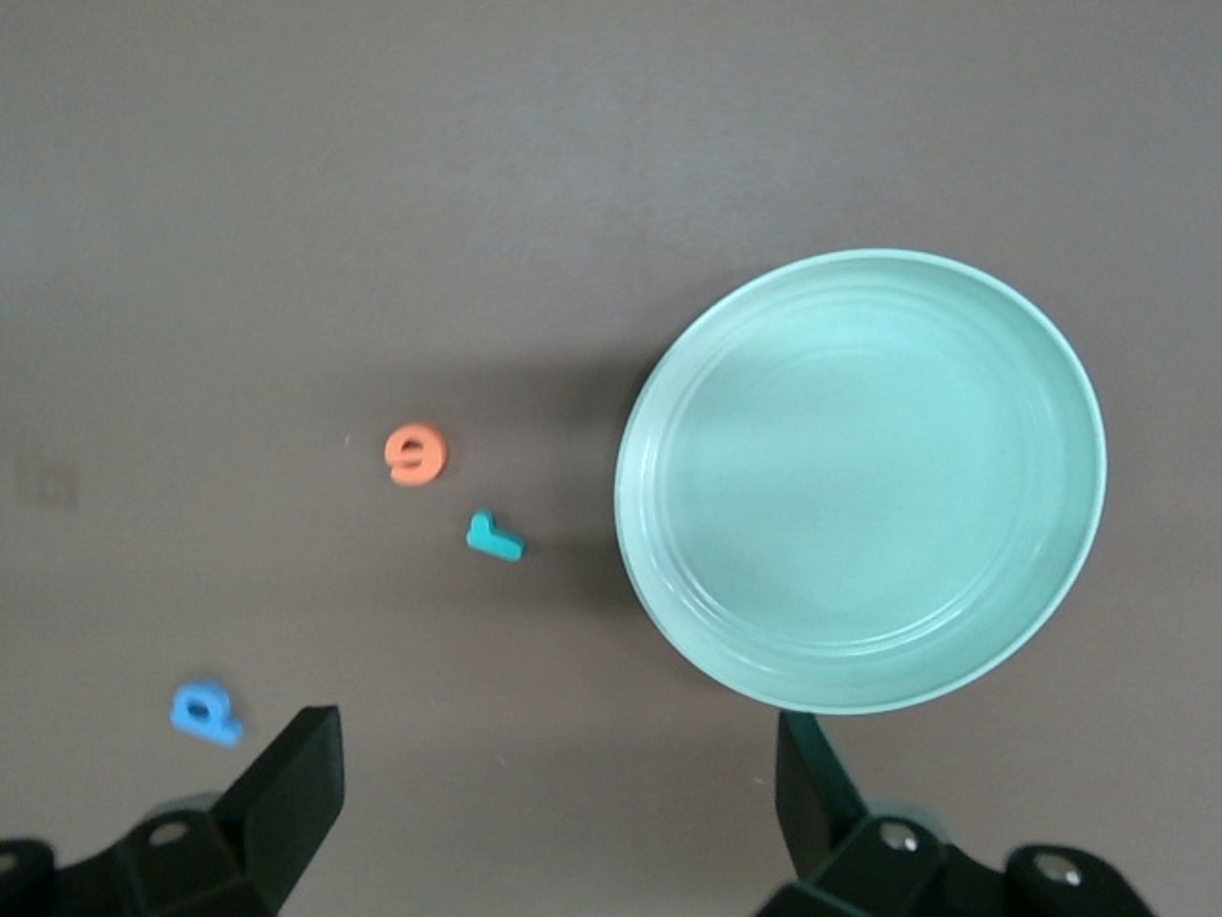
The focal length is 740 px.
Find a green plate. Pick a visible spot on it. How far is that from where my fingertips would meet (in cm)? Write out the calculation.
Where the fingertips would meet: pixel (567, 730), depth ≈ 16.4 cm
Green plate: pixel (863, 469), depth ≈ 32.2 cm
Ahead = object depth - fingertip depth = 32.2 - 16.4 = 15.8 cm
Right of the fingertips ≈ 11.9 cm
Down from the fingertips ≈ -5.6 cm
Straight-line distance = √(ahead² + right² + down²) = √(15.8² + 11.9² + (-5.6)²) = 20.6 cm
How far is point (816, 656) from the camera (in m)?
0.339
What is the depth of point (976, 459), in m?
0.318
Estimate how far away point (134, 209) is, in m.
0.307
